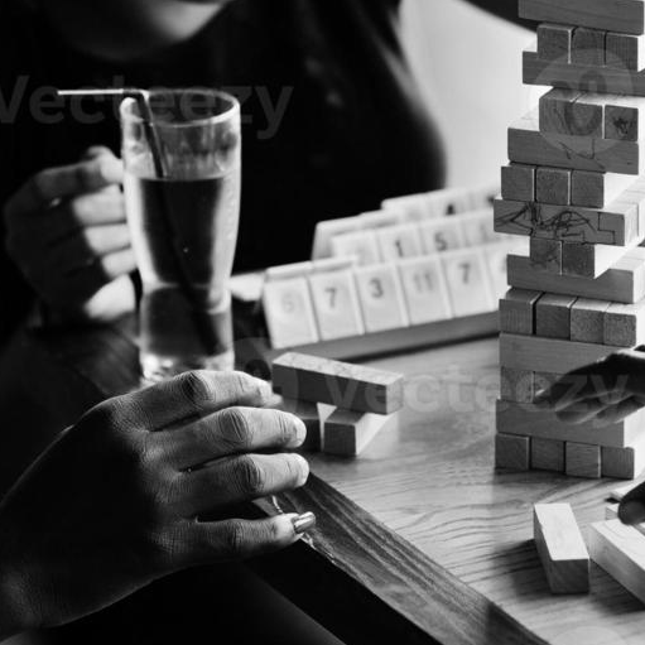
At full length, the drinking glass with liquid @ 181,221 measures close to 0.14 metres.
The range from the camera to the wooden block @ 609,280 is 1.36 metres.
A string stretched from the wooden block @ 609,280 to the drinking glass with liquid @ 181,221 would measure 0.25 metres.
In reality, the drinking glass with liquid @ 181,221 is 0.06 metres wide.
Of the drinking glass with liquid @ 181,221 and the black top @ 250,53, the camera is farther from the black top.
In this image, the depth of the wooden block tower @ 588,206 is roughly 1.36 metres.
